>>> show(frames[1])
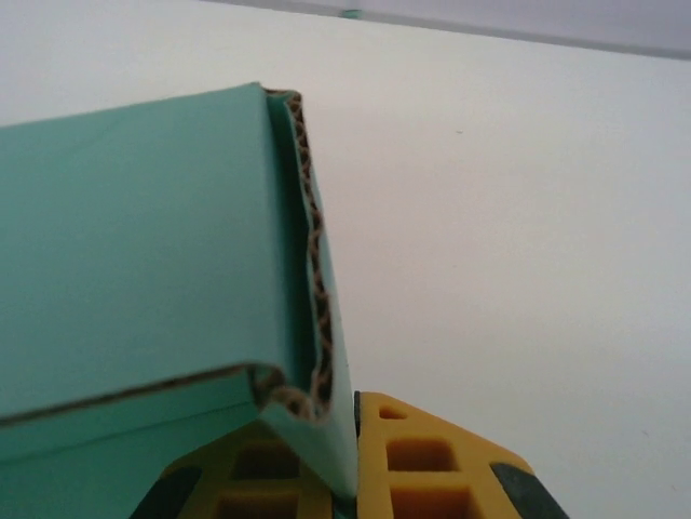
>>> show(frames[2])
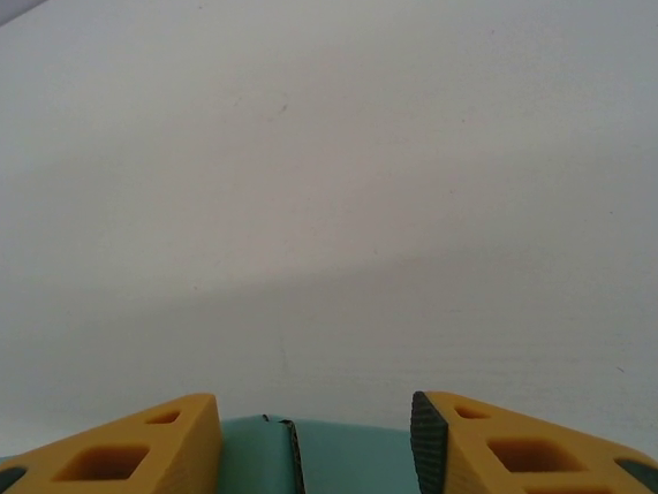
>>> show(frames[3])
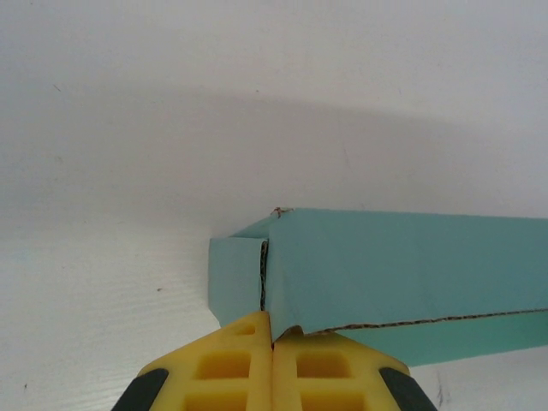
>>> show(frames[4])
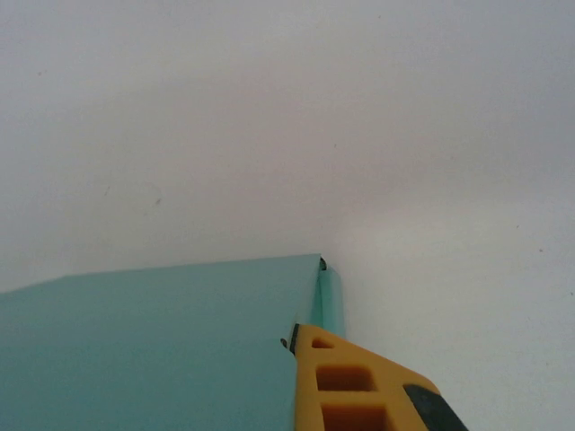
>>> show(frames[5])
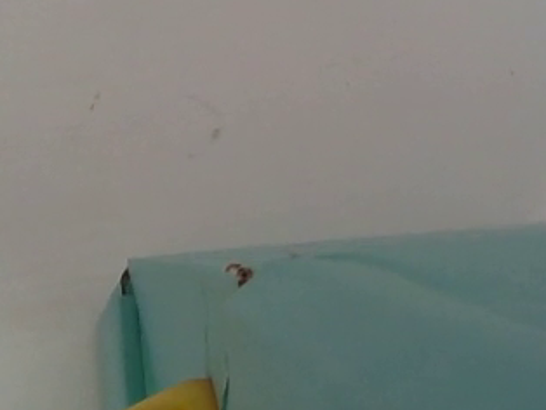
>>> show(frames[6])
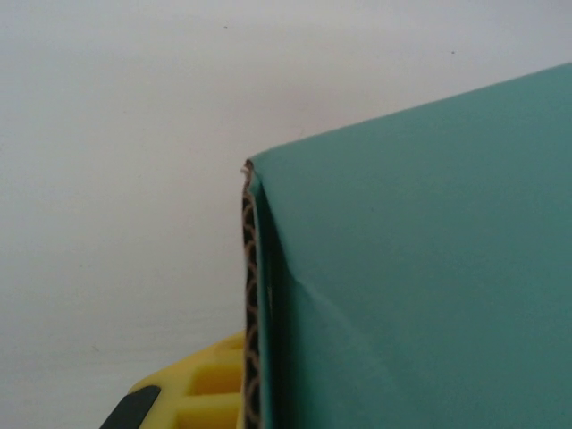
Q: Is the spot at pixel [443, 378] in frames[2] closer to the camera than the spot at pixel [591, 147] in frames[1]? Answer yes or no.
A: Yes.
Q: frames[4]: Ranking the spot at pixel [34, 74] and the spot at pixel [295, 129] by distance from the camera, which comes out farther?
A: The spot at pixel [34, 74].
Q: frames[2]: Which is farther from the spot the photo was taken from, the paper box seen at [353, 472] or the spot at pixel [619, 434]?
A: The paper box seen at [353, 472].
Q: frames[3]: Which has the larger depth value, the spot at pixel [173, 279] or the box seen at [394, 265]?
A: The spot at pixel [173, 279].
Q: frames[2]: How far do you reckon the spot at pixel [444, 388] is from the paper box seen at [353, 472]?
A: Around 50 millimetres.
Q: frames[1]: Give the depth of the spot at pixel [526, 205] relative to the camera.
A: Around 277 millimetres.
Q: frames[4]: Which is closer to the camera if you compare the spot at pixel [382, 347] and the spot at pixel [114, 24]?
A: The spot at pixel [382, 347].
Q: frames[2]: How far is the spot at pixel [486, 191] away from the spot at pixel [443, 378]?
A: Around 82 millimetres.
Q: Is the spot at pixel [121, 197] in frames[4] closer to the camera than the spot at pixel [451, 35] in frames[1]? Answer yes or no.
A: Yes.
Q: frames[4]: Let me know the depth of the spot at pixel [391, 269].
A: Around 192 millimetres.
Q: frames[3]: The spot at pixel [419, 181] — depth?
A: Around 232 millimetres.
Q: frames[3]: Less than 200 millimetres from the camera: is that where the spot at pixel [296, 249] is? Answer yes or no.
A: Yes.
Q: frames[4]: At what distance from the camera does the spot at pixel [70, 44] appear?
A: Around 252 millimetres.
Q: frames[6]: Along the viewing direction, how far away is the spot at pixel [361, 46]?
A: Around 293 millimetres.
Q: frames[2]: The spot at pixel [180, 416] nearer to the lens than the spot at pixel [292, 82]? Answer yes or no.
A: Yes.
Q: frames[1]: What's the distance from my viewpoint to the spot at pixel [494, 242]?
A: Around 259 millimetres.
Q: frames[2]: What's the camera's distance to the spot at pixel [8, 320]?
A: Around 309 millimetres.
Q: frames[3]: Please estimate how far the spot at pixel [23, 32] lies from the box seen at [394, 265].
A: Around 199 millimetres.
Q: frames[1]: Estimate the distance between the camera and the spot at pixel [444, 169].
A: Around 284 millimetres.
